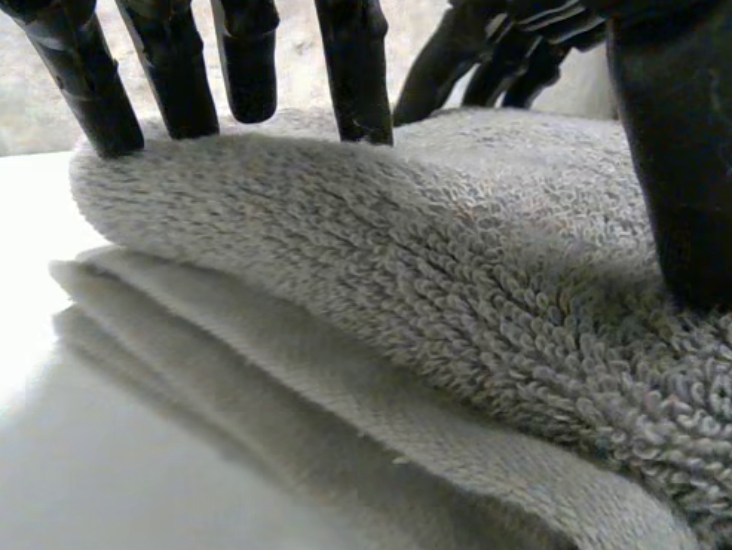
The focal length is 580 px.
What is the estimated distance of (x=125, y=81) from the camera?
0.640 meters

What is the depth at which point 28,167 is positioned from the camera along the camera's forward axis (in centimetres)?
54.8

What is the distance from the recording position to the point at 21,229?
0.393m

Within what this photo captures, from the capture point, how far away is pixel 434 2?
2.900ft

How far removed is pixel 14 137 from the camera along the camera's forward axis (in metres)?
0.587

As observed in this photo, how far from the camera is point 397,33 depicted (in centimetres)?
85.9

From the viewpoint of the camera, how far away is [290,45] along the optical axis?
2.479 ft
